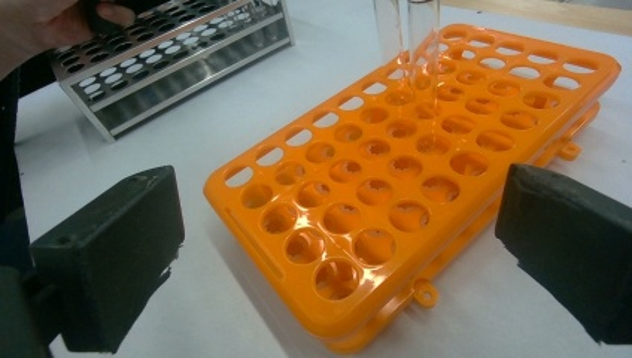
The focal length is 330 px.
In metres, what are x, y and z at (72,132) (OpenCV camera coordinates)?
(-0.276, -0.053, 0.365)

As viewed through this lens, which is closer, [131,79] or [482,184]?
[482,184]

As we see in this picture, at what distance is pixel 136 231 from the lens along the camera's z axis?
7.0 cm

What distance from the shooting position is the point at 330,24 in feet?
1.41

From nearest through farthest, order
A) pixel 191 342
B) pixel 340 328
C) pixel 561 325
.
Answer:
pixel 340 328
pixel 561 325
pixel 191 342

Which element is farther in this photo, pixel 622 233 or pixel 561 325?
pixel 561 325

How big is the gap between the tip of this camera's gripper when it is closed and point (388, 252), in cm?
4.7

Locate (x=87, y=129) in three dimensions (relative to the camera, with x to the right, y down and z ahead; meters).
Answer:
(-0.258, -0.056, 0.364)

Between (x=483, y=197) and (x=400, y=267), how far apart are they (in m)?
0.06

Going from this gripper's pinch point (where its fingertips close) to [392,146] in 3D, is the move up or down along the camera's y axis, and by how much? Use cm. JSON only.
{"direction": "up", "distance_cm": 2.4}

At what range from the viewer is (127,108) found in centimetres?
33.5

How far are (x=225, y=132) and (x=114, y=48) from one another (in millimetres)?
136

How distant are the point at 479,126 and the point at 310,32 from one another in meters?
0.31

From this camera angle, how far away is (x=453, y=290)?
0.565 feet

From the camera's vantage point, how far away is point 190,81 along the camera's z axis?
1.168ft

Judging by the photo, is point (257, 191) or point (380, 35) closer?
point (257, 191)

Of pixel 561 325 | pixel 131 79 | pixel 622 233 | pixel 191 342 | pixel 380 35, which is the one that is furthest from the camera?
pixel 131 79

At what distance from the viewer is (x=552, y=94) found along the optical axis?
0.19 metres

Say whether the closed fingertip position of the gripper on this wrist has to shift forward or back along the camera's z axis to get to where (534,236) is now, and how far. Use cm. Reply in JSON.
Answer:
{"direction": "back", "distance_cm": 3.7}

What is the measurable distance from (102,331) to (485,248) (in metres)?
0.18

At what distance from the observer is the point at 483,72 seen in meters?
0.21

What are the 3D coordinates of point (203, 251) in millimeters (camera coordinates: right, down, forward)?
(-76, 49, 220)

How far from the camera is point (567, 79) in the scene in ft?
0.65

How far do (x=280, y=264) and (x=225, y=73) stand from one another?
28.9 centimetres

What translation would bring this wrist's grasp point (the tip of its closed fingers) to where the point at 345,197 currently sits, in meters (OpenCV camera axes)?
(0.006, 0.003, 0.053)

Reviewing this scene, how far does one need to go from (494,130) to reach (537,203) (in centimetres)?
11.8

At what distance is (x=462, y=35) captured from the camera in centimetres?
26.0
